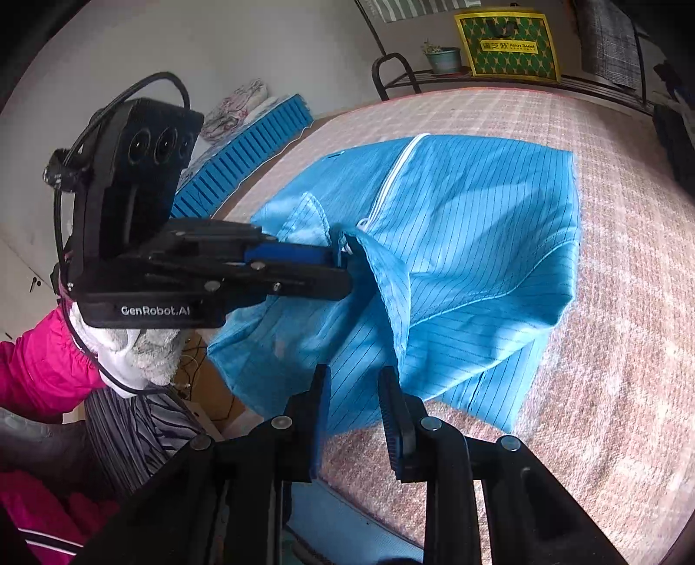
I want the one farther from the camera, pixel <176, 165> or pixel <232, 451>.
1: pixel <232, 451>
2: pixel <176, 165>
2

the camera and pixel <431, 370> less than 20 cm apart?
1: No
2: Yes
2

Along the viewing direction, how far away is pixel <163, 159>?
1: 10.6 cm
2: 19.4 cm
1

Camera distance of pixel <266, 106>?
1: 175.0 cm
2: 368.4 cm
1

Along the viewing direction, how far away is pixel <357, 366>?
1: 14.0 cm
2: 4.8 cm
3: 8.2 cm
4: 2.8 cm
1

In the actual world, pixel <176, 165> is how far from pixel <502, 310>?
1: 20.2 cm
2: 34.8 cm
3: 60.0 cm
1

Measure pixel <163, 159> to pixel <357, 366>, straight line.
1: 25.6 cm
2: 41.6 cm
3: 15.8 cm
3

